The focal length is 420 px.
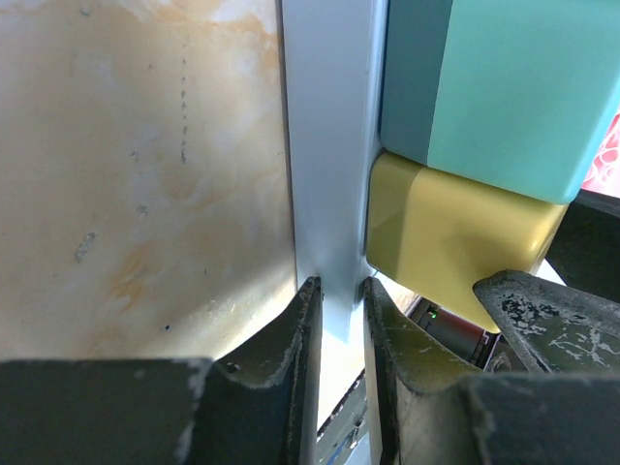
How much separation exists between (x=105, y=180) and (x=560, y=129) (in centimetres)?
8.5

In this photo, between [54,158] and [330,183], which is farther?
[330,183]

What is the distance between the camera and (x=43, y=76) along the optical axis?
0.06 m

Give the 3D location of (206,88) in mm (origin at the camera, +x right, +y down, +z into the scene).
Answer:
(-22, -30, 90)

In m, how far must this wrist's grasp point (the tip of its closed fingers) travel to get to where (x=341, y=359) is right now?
0.13

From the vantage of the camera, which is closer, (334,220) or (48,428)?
(48,428)

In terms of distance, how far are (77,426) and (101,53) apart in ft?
0.20

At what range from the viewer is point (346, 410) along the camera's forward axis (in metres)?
0.32

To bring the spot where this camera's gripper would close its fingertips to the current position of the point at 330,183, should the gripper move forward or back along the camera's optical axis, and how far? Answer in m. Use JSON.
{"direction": "back", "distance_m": 0.031}

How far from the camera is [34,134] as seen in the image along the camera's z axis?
6.6 cm

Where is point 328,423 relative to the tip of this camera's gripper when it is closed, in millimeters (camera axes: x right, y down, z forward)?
(2, 117, 149)

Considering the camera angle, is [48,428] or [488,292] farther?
[488,292]

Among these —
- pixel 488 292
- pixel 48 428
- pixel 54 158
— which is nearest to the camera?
pixel 48 428

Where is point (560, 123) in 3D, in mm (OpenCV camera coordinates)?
(47, -20, 74)

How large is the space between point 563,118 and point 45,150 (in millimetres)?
89

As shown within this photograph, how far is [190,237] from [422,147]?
0.195ft

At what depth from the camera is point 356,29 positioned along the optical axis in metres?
0.09

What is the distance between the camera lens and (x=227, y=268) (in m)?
0.12

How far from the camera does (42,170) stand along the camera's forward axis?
69 millimetres

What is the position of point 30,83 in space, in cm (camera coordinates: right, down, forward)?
(-4.0, -2.2, 6.3)

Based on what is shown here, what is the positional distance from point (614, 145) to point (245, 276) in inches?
16.03

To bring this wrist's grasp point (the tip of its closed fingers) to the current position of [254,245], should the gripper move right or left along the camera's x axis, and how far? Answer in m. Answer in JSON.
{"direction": "left", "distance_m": 0.028}

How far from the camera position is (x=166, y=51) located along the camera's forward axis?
0.08 m

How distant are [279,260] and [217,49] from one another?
0.245 feet

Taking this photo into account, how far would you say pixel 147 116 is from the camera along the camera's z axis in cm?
8.1

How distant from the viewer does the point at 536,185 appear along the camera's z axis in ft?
0.28

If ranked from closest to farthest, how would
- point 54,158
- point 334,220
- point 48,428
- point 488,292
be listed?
point 48,428
point 54,158
point 488,292
point 334,220
